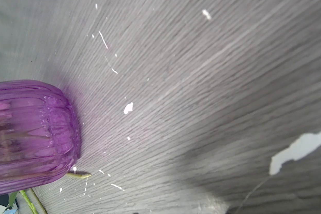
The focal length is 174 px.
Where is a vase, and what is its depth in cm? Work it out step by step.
Position in the image: (6, 138)
Endpoints: (4, 82), (15, 191)
Size in the image = sqrt((15 - 4)^2 + (191 - 82)^2) = 110 px
True size ≈ 9.0 cm
Depth = focal length * true size / size in the image = 174 * 9.0 / 110 = 14.2 cm
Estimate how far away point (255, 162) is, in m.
0.082
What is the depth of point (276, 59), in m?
0.071
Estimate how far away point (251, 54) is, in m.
0.076
